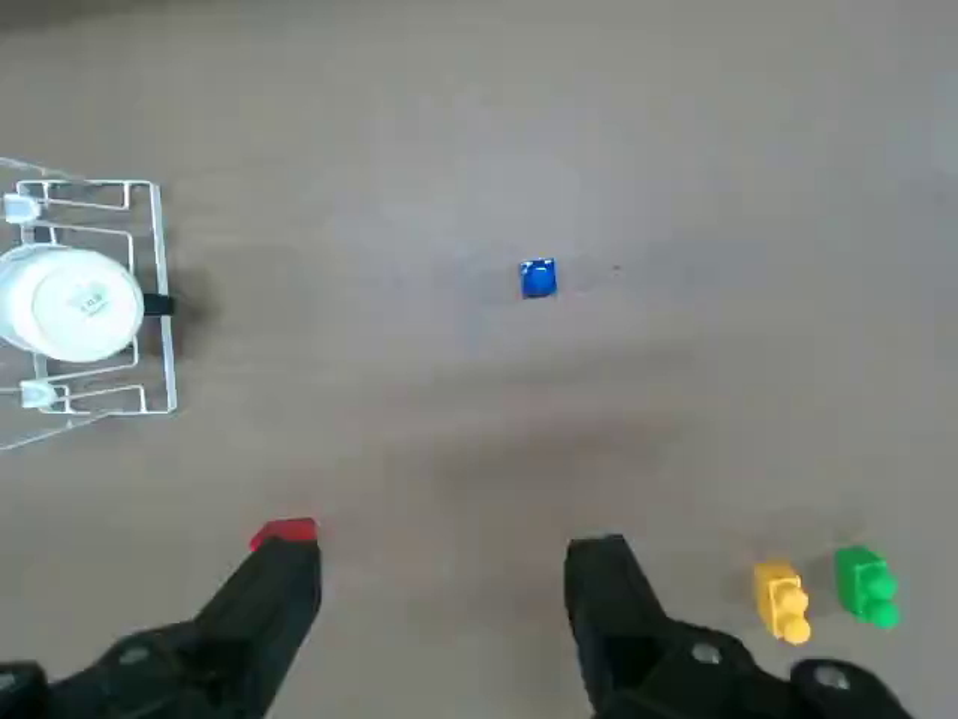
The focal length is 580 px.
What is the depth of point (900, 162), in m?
0.553
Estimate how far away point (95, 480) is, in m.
0.597
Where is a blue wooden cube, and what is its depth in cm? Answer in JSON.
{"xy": [536, 273], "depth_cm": 53.0}
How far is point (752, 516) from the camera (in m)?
0.600
